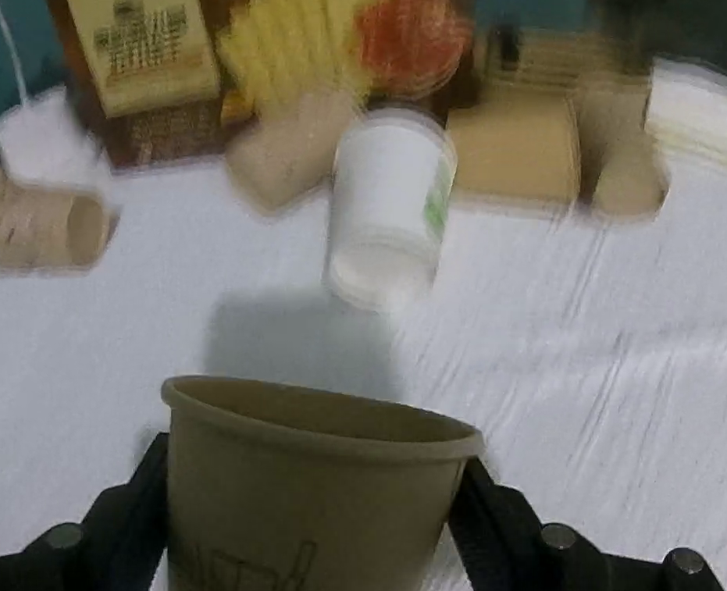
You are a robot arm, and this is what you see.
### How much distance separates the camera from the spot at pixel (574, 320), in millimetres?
229

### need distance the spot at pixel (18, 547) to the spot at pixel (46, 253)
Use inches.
7.8

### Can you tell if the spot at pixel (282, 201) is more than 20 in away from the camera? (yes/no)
No

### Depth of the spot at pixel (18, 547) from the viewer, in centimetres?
16.0

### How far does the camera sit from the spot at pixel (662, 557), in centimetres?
14.2

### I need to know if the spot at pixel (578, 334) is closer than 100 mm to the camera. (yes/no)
No

